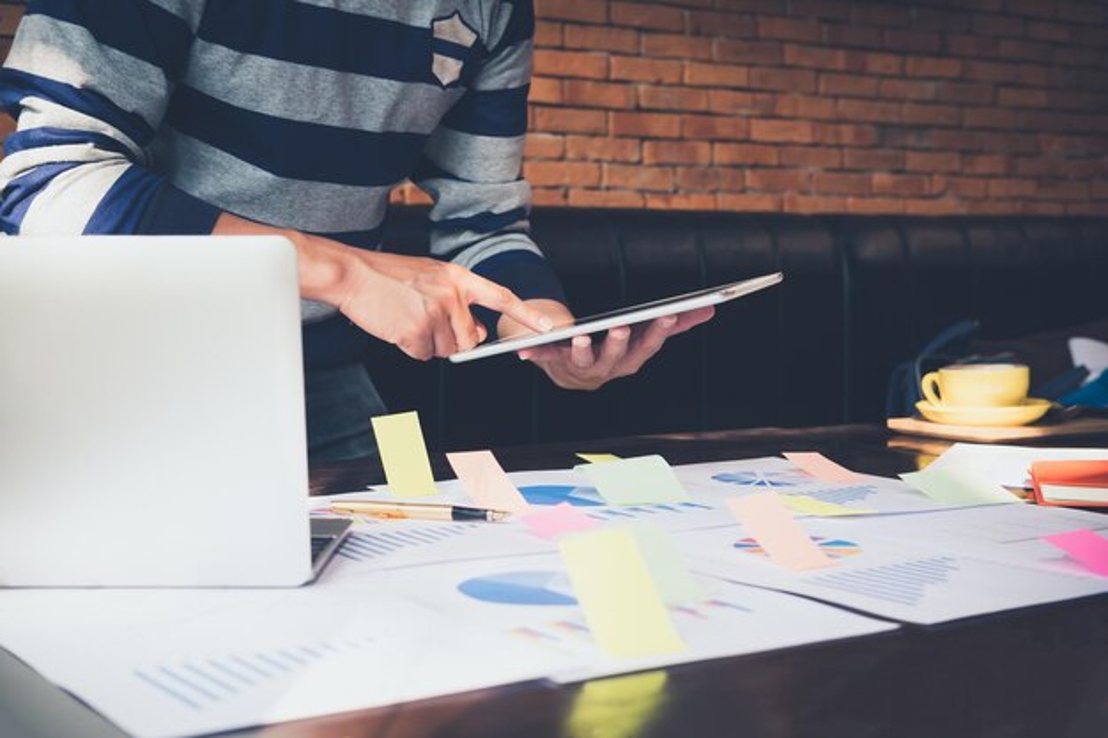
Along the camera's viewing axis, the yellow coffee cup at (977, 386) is 194.3 cm out.
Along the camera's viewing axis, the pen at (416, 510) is 130.1 cm out.
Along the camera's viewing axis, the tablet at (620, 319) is 137.1 cm out.
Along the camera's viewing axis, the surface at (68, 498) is 109.0 cm out.
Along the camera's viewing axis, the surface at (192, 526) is 108.7 cm out.
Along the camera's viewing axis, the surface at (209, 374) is 107.7 cm out.
